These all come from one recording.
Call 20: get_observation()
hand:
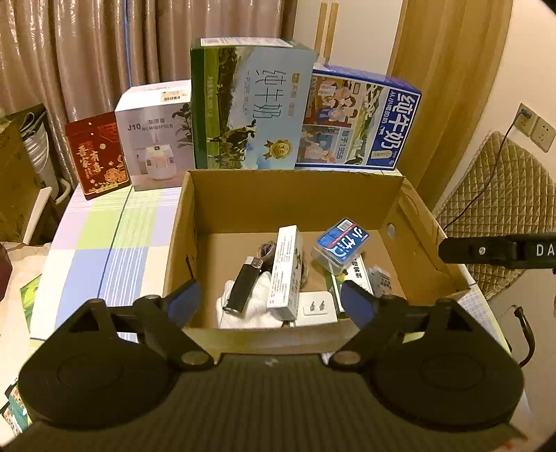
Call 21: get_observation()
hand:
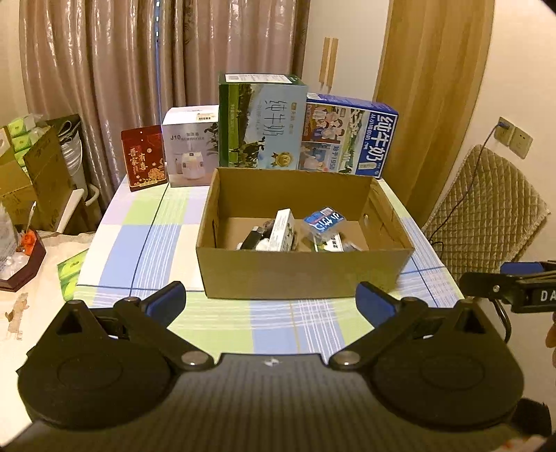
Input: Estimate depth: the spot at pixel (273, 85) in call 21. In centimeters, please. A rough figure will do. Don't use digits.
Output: fifty-one centimetres
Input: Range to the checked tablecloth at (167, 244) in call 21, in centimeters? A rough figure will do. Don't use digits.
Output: fifty centimetres
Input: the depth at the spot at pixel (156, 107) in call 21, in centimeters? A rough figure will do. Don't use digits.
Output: one hundred twenty-seven centimetres
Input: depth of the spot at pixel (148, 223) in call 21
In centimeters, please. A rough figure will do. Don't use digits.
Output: fifty-three centimetres
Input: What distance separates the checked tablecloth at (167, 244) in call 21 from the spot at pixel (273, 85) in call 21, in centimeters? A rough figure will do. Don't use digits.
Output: forty centimetres
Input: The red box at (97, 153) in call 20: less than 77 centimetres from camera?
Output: yes
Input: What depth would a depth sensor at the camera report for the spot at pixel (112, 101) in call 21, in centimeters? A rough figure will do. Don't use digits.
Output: one hundred nineteen centimetres
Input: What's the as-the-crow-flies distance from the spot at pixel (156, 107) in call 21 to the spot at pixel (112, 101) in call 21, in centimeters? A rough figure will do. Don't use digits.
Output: twenty-nine centimetres
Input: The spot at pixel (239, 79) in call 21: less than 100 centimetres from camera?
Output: yes
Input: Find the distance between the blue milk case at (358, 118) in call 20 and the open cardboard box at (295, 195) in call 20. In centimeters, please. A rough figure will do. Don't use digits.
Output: twenty-six centimetres
